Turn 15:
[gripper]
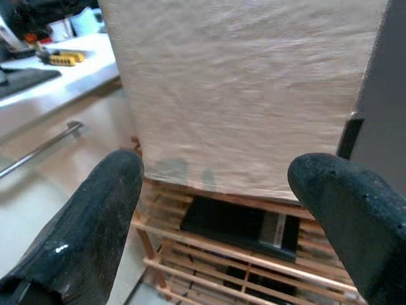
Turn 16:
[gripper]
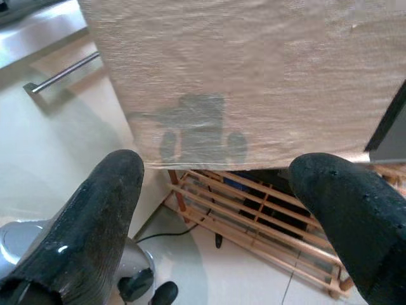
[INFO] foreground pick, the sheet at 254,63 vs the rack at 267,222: the sheet
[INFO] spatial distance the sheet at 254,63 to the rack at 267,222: 630 mm
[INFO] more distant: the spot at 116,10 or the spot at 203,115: the spot at 203,115
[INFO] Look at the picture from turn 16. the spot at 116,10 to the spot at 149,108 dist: 109 mm
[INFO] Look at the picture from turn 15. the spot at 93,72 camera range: 540 mm
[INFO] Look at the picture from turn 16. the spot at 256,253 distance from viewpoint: 822 mm
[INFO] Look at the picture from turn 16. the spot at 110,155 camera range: 92 mm
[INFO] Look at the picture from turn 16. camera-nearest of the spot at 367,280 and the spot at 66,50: the spot at 367,280
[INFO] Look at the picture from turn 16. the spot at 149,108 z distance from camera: 309 mm
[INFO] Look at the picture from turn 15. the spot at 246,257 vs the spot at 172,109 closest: the spot at 172,109
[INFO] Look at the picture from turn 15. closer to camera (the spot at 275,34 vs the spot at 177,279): the spot at 275,34
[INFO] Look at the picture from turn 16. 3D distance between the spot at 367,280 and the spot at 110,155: 87 mm
